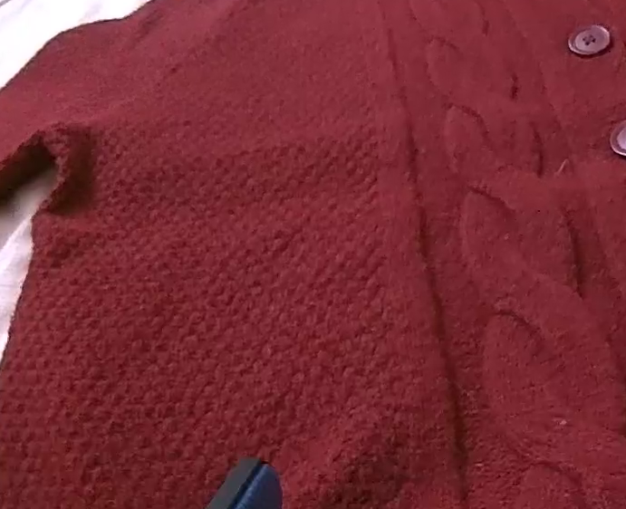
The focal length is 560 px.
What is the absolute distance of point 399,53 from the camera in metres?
0.27

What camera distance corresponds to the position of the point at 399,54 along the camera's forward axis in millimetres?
264

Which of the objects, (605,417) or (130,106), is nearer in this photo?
(605,417)

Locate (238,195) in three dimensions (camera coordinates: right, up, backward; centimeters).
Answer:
(-3.0, 2.3, -22.0)

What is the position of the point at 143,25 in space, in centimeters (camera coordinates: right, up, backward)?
(-11.7, 14.6, -32.9)

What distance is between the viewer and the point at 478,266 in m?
0.17

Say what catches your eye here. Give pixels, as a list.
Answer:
- dark red cable-knit buttoned cardigan (472,243)

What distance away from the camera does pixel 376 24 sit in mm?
285

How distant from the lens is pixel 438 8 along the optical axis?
0.937ft

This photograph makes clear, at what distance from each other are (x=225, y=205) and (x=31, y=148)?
0.372 feet

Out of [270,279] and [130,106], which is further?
[130,106]

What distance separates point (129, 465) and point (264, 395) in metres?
0.05

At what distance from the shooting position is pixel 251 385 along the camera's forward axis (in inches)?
6.52

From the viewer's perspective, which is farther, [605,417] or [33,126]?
[33,126]

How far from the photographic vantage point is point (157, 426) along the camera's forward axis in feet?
0.53

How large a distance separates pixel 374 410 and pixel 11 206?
0.722ft

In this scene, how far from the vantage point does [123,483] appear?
0.15 meters

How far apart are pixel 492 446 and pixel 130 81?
10.30 inches
